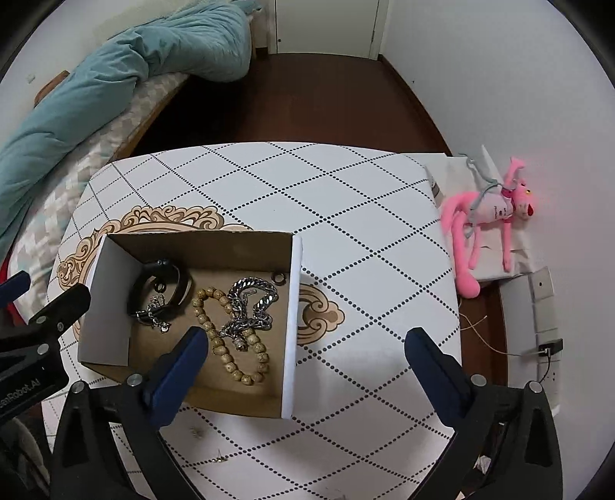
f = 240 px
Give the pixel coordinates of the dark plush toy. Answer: dark plush toy not found
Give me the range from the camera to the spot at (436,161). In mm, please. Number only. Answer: 598
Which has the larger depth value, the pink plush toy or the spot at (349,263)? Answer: pink plush toy
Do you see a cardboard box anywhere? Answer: yes
